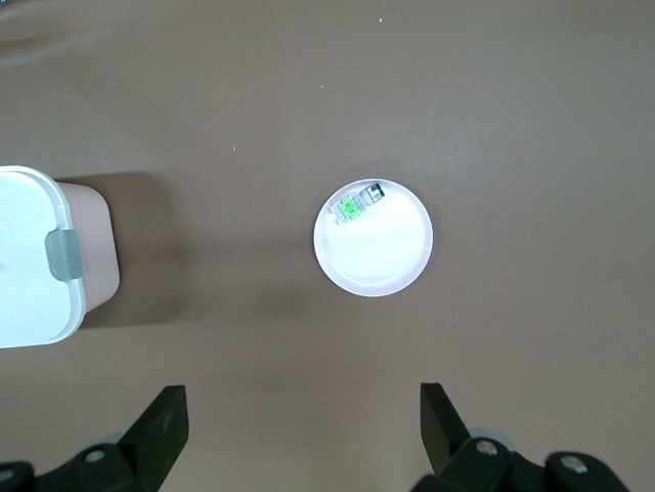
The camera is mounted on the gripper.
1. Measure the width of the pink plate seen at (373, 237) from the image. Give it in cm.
approximately 19 cm
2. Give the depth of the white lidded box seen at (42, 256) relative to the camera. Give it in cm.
approximately 51 cm
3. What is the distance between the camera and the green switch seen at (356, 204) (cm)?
approximately 60 cm
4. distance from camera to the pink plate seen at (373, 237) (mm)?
approximately 630 mm
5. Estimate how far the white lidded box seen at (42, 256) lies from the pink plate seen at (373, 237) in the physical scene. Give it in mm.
approximately 458 mm
